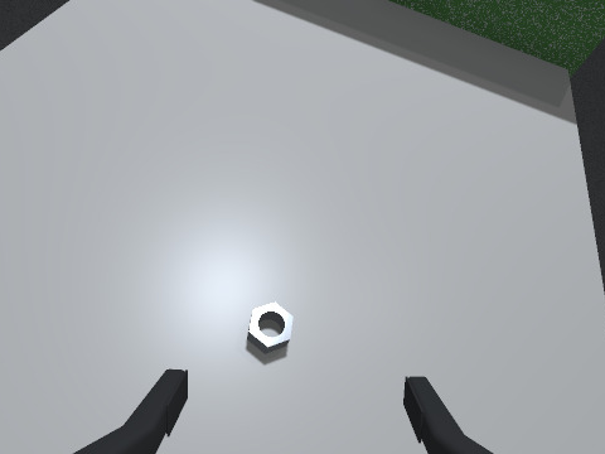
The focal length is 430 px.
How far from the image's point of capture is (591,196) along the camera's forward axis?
76.47 inches

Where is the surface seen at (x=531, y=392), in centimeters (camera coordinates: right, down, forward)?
(19.6, 14.2, 36.3)

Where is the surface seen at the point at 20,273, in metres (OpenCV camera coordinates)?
(-0.215, 0.035, 0.330)

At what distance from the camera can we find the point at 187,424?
29.6cm

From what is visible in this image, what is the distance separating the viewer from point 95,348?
311mm

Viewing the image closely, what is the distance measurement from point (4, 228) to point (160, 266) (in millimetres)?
126

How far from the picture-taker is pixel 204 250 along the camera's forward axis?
374 millimetres

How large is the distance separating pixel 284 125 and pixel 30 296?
294 millimetres

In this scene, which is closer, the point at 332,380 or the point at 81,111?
the point at 332,380

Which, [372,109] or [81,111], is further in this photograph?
[372,109]

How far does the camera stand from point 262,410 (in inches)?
12.25

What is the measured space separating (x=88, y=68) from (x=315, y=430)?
42.9cm

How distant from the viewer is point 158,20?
53.9cm

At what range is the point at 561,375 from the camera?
37.9 centimetres

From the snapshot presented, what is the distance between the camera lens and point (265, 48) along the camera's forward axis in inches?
21.85

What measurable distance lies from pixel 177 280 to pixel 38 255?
0.11 m

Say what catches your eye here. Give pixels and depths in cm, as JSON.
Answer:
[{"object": "nut", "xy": [279, 319], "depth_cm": 34.4}]

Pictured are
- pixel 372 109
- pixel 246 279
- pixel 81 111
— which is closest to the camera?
pixel 246 279
